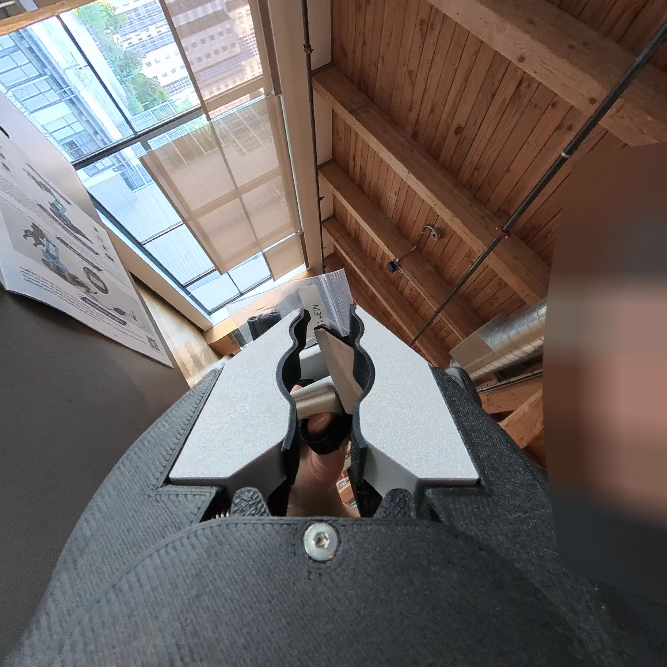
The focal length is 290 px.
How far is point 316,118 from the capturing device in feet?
12.67

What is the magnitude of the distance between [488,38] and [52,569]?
2611 mm

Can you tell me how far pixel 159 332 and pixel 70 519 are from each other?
0.32 meters

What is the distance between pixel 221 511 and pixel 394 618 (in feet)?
0.13

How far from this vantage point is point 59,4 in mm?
1793

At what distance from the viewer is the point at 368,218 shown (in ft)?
13.76

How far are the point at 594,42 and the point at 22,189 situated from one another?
8.067ft

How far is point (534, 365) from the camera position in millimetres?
3022

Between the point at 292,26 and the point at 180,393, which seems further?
the point at 292,26

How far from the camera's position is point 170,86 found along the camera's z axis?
2.96 meters

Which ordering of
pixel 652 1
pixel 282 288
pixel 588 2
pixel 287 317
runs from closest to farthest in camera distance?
pixel 287 317
pixel 282 288
pixel 652 1
pixel 588 2

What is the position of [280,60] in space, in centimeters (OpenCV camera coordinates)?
(-55.1, -282.3, 307.5)

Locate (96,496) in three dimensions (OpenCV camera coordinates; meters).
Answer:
(-0.049, 0.034, 0.060)

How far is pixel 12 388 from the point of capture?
0.16m

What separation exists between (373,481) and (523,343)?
2.63 metres

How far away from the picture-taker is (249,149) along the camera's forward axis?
3.74 meters

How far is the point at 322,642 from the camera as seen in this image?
0.04 meters

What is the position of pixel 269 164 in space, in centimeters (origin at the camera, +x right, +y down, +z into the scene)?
(-89.0, -232.2, 407.8)

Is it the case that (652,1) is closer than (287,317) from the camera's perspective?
No

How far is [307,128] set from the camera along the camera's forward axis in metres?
3.88

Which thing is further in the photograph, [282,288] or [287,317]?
[282,288]

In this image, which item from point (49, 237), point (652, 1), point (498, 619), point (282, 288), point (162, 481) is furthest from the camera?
point (652, 1)

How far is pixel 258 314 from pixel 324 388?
0.213 ft
